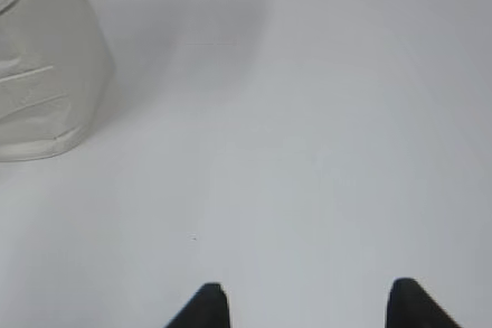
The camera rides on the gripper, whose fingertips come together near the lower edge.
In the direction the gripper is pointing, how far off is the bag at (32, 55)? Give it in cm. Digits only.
27.4
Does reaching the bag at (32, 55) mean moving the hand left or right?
left
